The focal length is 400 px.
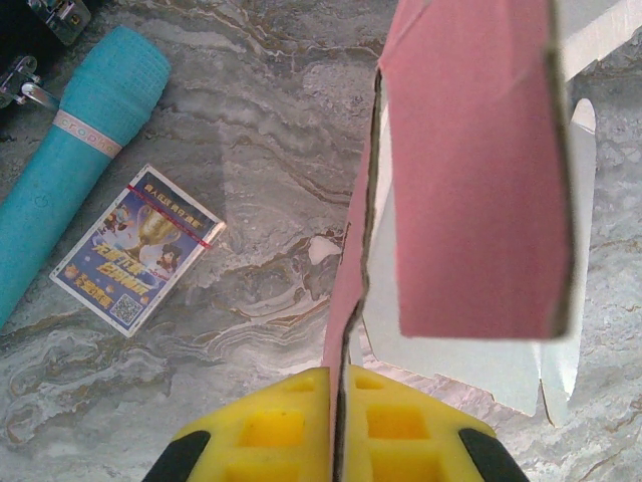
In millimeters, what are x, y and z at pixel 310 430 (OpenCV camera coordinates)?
(-3, 31, 65)

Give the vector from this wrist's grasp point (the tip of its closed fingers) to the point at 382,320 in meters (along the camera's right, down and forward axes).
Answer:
(0.036, 0.017, 0.164)

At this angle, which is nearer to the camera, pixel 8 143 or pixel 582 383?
pixel 8 143

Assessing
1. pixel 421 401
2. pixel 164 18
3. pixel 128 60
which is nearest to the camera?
pixel 421 401

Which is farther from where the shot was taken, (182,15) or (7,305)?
(182,15)

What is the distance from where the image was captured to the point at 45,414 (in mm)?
237

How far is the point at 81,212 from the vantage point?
9.86 inches

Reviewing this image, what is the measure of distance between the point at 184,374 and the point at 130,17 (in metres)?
0.242

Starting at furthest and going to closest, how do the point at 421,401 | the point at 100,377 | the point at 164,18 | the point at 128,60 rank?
the point at 164,18 → the point at 100,377 → the point at 128,60 → the point at 421,401

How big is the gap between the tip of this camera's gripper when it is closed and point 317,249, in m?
0.178

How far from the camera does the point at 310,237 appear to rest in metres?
0.268

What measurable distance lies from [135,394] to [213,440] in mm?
221

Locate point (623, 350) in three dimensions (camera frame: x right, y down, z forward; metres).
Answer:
(0.221, 0.081, 0.289)

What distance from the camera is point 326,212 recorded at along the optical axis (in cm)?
27.1

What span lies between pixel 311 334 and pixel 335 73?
0.184m

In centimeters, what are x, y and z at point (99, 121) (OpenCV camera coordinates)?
(-12.8, -6.8, 22.0)

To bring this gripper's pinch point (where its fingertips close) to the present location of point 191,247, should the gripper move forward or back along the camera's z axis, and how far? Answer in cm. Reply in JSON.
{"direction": "forward", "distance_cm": 14.6}

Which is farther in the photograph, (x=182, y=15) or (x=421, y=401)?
(x=182, y=15)

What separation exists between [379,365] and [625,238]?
0.214m

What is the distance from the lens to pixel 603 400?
28.4cm

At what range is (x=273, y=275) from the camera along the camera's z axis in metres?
0.263

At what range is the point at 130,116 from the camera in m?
0.230

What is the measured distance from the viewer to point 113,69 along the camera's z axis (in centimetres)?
21.8

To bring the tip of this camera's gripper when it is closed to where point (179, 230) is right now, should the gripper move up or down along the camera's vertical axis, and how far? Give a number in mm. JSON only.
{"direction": "up", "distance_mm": 42}

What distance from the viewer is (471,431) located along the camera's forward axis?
62 millimetres

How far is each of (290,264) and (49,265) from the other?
0.151 metres
